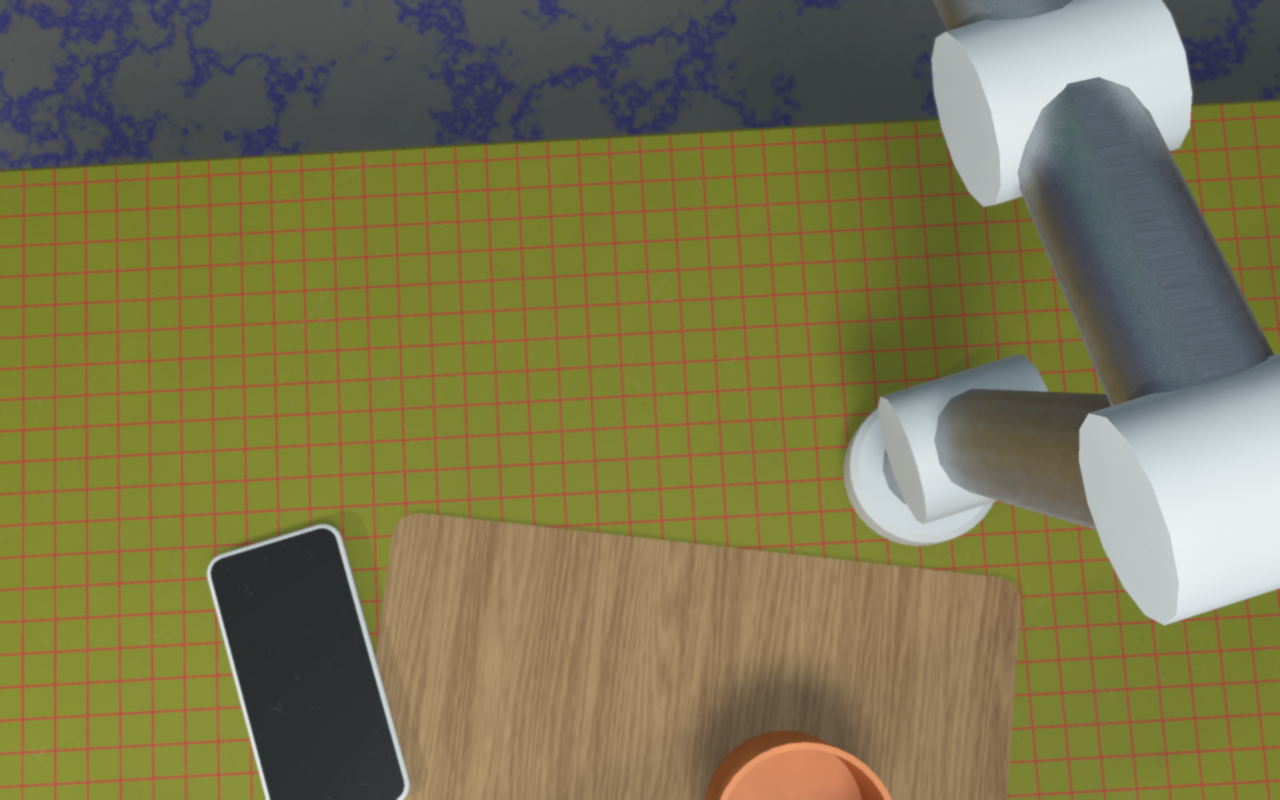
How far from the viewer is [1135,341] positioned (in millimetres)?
451

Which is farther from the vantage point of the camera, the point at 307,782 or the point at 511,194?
the point at 511,194

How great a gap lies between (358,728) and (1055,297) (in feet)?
1.45

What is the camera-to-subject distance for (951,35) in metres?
0.52

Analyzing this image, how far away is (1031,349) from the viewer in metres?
0.88

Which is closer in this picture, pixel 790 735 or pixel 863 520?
pixel 790 735

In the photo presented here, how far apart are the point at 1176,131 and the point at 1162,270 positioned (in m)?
0.09

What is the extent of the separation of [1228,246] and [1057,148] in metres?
0.44

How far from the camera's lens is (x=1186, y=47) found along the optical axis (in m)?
1.65

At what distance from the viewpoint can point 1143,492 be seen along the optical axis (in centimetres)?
41.6

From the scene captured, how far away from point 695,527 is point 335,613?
0.646ft

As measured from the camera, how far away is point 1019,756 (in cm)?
84.3

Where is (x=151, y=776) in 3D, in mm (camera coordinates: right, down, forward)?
(-258, 199, 843)

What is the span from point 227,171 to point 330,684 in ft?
0.95

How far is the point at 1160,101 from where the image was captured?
511 millimetres

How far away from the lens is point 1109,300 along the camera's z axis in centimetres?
46.3

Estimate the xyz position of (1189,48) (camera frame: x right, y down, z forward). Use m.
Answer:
(0.567, -0.363, 1.649)

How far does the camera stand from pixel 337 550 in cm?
85.0

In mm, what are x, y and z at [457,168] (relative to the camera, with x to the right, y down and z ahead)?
(-102, -129, 893)

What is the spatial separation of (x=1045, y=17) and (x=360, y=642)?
0.50m
